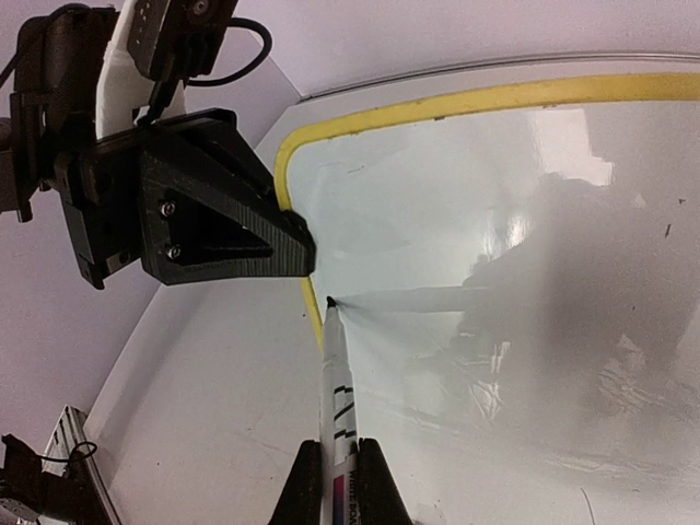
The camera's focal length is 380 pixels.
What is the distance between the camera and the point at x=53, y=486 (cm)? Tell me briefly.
Along the camera's viewing axis, the point at x=53, y=486 is 31.2 centimetres out.
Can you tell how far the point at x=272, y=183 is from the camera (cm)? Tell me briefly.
Along the camera's viewing axis, the point at x=272, y=183 is 14.5 centimetres out.
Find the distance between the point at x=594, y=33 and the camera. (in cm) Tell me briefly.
From the viewpoint of this photo, the point at x=594, y=33 is 33.6 centimetres away.
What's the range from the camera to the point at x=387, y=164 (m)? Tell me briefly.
The z-distance from the camera to the point at x=387, y=164 is 0.105 metres.
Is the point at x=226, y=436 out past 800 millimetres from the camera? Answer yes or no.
No
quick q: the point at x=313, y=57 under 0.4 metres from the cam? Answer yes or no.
No
